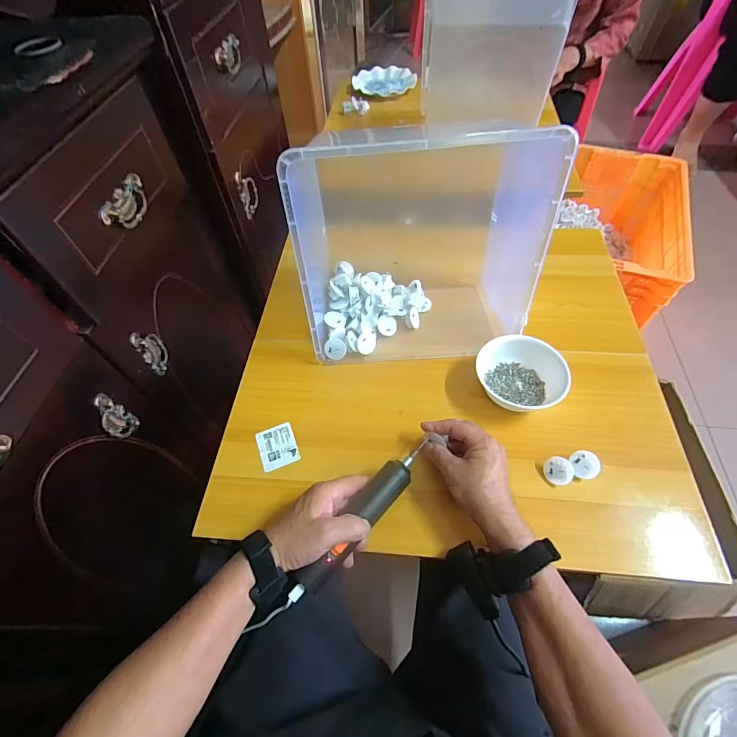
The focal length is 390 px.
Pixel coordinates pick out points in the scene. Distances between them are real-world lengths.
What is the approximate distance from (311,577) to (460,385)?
0.316 m

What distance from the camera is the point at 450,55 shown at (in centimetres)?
74.3

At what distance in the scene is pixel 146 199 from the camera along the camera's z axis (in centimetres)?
50.9

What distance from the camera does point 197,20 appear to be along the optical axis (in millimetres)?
528

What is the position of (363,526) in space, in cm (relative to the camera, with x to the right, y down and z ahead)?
(-0.5, 16.4, 40.7)

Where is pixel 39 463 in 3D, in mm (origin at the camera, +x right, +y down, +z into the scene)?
(-352, 102, 417)

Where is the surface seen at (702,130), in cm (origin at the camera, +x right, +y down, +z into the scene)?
(120.5, -85.7, 140.6)

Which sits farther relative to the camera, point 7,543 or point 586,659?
point 7,543

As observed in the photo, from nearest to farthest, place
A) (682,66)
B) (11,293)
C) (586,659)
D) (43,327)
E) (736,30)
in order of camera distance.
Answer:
(586,659) < (11,293) < (43,327) < (736,30) < (682,66)

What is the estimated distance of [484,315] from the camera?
0.628m

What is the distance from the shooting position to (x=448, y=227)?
0.594 metres

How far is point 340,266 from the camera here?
2.011ft

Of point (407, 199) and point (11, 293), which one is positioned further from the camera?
point (407, 199)

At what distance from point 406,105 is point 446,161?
614 mm

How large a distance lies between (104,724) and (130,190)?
0.531m

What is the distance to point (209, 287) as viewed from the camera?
27.37 inches

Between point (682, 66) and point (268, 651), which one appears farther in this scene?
point (682, 66)

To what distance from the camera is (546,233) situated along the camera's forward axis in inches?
17.79

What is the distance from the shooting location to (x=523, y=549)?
1.238 feet

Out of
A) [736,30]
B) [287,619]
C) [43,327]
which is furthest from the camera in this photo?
[736,30]

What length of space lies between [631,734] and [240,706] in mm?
357

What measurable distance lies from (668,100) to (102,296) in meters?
1.955

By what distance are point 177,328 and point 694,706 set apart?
0.881 meters
